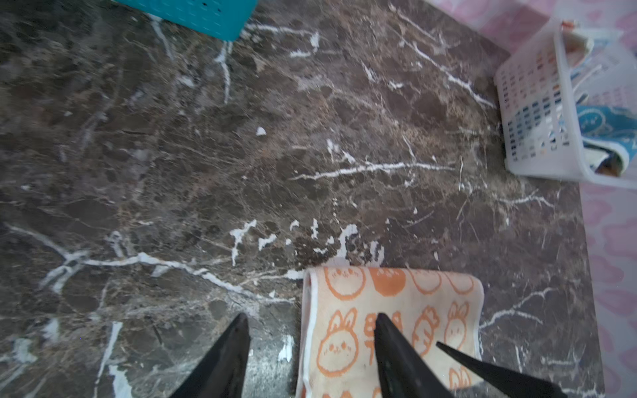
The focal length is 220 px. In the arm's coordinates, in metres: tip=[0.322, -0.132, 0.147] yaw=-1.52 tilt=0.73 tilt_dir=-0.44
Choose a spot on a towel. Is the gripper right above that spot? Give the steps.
Towel: at (432, 301)
Going straight down, the gripper lands at: (252, 276)
Gap right in the image: about 0.222 m
Gap up in the image: about -0.041 m
Image right, in the arm's axes = (cos(yaw), sin(yaw)) = (cos(-1.52), sin(-1.52)) = (0.051, -0.999)
Image up, in the arm's axes = (-sin(yaw), cos(yaw)) = (0.999, 0.051)
Move = gap right * image right + gap up * image up = 0.222 * (0.051, -0.999) + (-0.041) * (0.999, 0.051) = (-0.030, -0.224) m
Goal = tip + move = (0.322, -0.132) + (-0.030, -0.224) = (0.292, -0.356) m
Length of the move = sqrt((-0.030)^2 + (-0.224)^2) = 0.226 m
Lined up (within 0.02 m)? 0.226 >= 0.02, so no
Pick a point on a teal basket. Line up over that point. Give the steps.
Teal basket: at (217, 18)
Going straight down, the gripper lands at: (252, 276)
Gap right in the image: about -0.046 m
Gap up in the image: about 0.218 m
Image right, in the arm's axes = (cos(yaw), sin(yaw)) = (cos(-1.52), sin(-1.52)) = (0.051, -0.999)
Image up, in the arm's axes = (-sin(yaw), cos(yaw)) = (0.999, 0.051)
Move = gap right * image right + gap up * image up = -0.046 * (0.051, -0.999) + 0.218 * (0.999, 0.051) = (0.215, 0.057) m
Goal = tip + move = (0.322, -0.132) + (0.215, 0.057) = (0.537, -0.075) m
Length of the move = sqrt(0.215^2 + 0.057^2) = 0.222 m
Lined up to begin with (within 0.02 m)? 0.222 >= 0.02, so no
